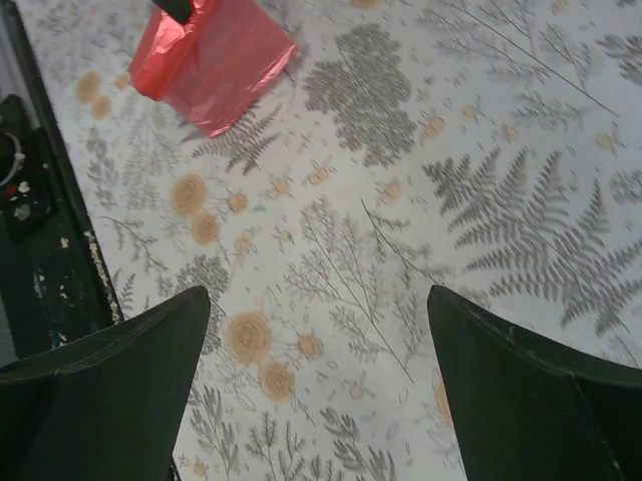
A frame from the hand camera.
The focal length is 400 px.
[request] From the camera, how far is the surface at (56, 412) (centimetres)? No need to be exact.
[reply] approx. 6 centimetres
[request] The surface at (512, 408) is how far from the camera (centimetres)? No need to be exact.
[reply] approx. 8 centimetres
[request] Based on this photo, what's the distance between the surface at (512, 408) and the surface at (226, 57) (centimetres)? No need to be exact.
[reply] approx. 32 centimetres
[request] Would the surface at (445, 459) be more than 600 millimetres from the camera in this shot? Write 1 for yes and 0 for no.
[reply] 0
